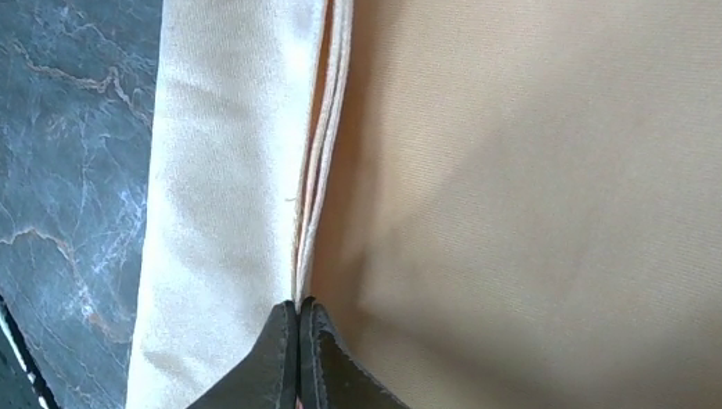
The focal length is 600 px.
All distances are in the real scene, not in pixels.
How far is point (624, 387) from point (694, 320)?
0.019m

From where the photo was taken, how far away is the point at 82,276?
0.207m

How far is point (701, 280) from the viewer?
0.117m

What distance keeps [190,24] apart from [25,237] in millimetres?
118

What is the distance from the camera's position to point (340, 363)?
101 millimetres

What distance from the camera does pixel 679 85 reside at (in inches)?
4.68

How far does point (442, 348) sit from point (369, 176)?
4.5cm

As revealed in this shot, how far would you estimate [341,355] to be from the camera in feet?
0.345

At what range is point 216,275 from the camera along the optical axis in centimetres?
16.6

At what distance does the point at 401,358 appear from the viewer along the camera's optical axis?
0.485ft

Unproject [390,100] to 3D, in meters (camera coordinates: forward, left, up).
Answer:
(0.146, -0.006, 0.024)

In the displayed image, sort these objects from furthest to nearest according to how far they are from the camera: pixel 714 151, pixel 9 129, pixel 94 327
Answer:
pixel 9 129, pixel 94 327, pixel 714 151

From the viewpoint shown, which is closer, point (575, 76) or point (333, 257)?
point (575, 76)

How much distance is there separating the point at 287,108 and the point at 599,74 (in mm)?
73

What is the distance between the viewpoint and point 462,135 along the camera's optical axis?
139 millimetres

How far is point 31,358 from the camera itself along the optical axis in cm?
22.5

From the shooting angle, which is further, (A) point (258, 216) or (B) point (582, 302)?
(A) point (258, 216)

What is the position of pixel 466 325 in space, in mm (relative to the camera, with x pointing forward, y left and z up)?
(140, -24, -28)

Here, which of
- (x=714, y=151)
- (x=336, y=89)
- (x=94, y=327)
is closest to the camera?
(x=714, y=151)

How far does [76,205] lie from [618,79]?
17.4 centimetres

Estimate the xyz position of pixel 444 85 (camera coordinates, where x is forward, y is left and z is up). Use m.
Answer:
(0.140, -0.018, 0.027)

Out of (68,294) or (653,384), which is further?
(68,294)

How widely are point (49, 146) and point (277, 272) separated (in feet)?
0.370
